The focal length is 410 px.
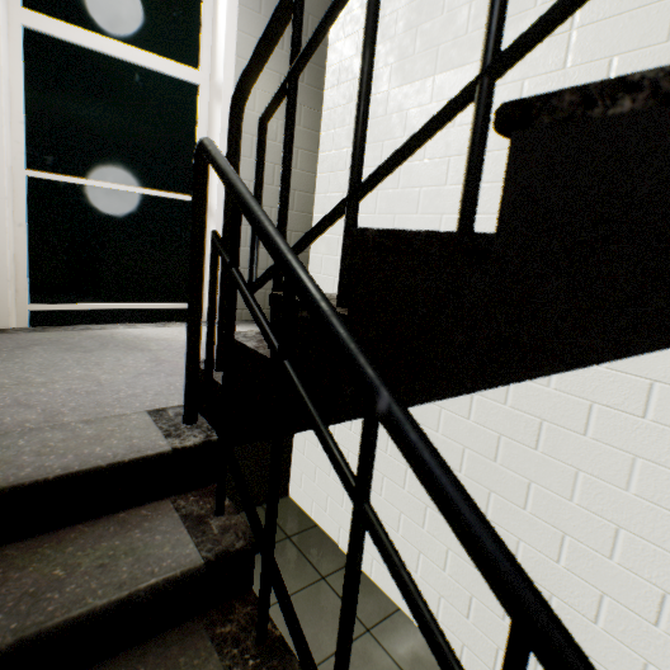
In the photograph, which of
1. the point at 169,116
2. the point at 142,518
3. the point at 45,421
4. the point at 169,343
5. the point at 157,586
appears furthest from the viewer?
the point at 169,116

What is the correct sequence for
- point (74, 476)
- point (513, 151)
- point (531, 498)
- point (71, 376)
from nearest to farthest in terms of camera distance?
point (513, 151)
point (74, 476)
point (71, 376)
point (531, 498)

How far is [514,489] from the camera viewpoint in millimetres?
2160

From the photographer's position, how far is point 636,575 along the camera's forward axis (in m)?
1.74

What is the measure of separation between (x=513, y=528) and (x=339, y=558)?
5.31 ft

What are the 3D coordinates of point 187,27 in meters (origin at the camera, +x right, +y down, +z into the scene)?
(-1.02, -2.14, 2.75)

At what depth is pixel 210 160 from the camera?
1163 millimetres

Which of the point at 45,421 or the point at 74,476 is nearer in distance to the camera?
the point at 74,476

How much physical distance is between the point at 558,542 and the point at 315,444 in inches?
81.7

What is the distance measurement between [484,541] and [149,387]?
1556 millimetres

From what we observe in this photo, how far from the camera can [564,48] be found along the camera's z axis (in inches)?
71.2

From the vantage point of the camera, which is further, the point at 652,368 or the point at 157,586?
the point at 652,368

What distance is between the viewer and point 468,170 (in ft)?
2.06

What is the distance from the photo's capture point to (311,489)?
3.73m

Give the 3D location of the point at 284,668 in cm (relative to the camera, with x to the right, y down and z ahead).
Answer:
(-12, 80, 102)

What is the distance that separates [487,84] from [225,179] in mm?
723

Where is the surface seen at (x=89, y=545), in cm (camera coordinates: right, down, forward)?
(-64, 55, 112)

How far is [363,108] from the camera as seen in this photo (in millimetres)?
823

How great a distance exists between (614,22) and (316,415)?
2114 millimetres

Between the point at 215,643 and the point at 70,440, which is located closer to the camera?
the point at 215,643

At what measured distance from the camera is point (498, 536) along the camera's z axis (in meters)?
0.53

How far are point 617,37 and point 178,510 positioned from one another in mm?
2496

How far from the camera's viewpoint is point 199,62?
285 cm
